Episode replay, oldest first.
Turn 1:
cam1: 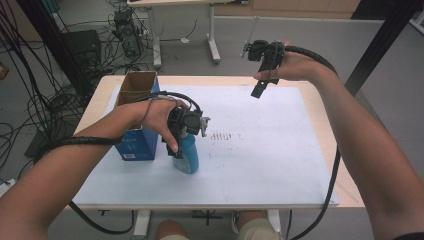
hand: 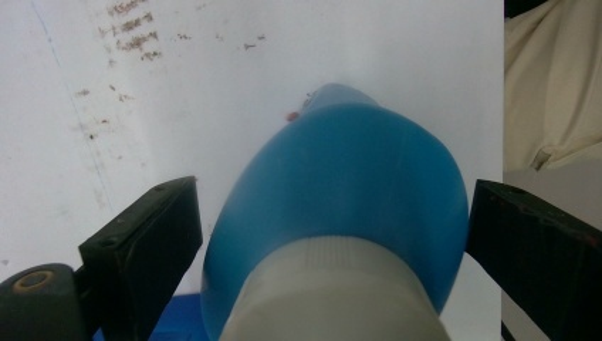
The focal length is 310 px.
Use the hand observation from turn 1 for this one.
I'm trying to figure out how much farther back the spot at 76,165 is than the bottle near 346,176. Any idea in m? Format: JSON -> {"estimate_m": 0.162}
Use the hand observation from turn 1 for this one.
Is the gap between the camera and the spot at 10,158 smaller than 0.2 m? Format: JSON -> {"estimate": false}
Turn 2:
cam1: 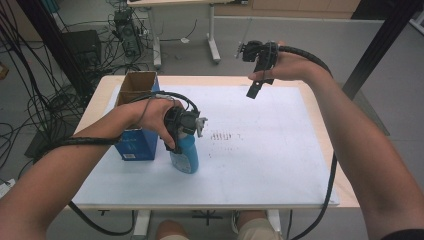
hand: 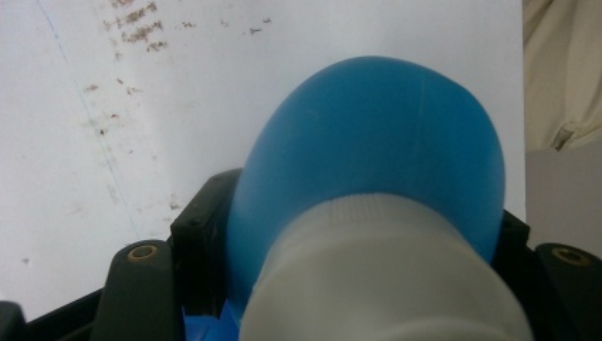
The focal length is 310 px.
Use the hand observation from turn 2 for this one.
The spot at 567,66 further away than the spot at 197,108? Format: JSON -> {"estimate": true}
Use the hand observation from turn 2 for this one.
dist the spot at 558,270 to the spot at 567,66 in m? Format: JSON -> {"estimate_m": 0.365}
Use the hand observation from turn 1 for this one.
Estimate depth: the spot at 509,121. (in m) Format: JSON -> {"estimate_m": 0.370}
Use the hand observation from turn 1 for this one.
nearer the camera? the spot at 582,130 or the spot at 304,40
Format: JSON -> {"estimate": "spot at 304,40"}
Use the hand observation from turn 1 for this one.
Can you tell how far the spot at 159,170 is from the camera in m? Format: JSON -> {"estimate_m": 0.235}
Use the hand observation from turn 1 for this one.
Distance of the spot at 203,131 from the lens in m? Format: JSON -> {"estimate_m": 0.227}
